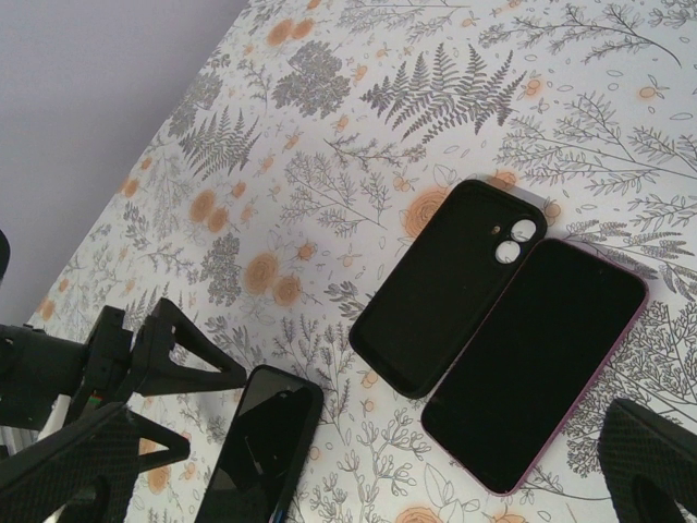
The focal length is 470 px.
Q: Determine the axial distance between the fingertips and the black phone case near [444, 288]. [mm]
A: ~215 mm.
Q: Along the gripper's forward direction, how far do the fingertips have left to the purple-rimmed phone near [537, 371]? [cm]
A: ~14.8 cm.
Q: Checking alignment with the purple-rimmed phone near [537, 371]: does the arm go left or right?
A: Right.
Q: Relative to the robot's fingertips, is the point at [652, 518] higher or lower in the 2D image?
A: Lower.
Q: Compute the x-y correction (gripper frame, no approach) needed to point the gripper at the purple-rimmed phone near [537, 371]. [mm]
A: Right: 94 mm, down: 99 mm.
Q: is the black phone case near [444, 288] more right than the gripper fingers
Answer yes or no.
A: Yes.
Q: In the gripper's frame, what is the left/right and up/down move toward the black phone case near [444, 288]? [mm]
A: Right: 48 mm, down: 81 mm.
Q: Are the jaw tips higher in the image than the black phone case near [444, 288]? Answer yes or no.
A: No.
